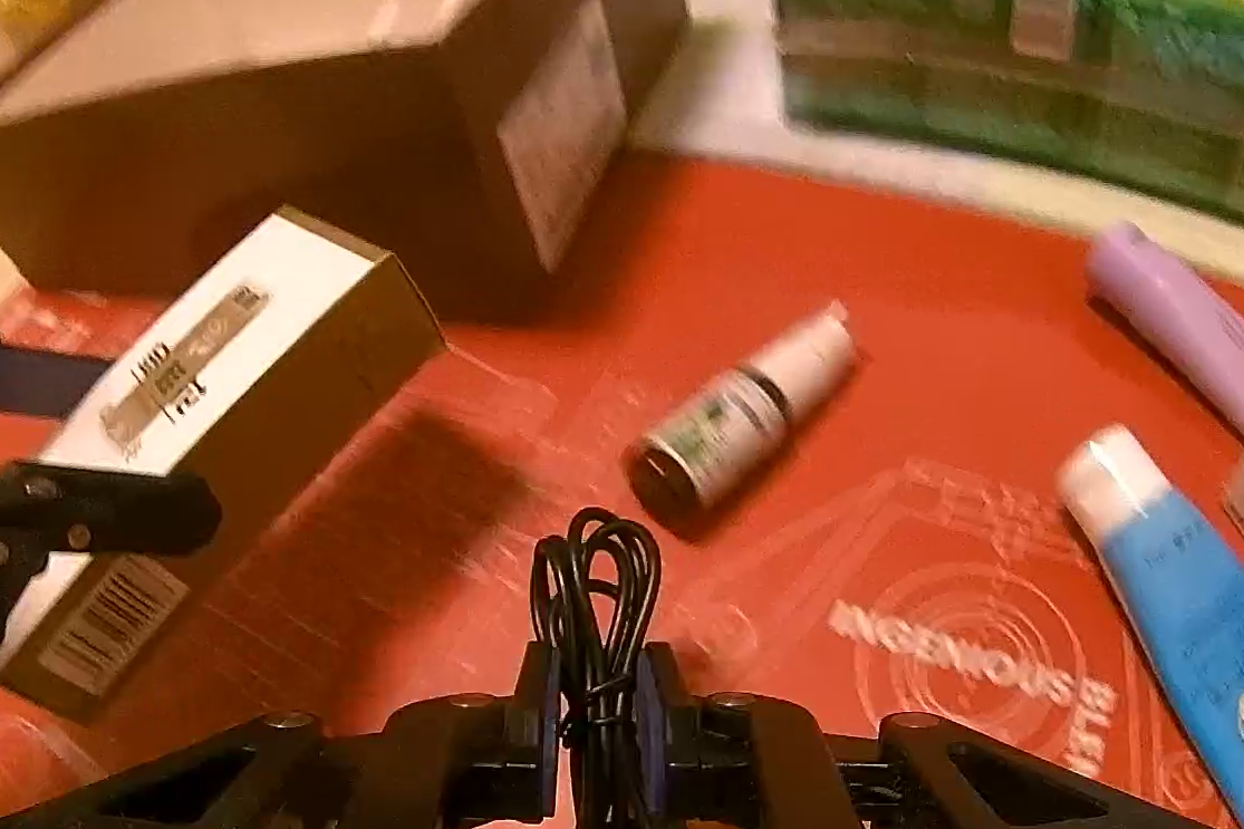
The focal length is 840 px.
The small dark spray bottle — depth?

9.1 inches

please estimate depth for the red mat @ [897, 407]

9.8 inches

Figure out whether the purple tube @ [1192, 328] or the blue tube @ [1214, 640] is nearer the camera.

The blue tube

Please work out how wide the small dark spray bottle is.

1.1 inches

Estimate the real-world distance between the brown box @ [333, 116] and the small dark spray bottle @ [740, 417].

6.2 inches

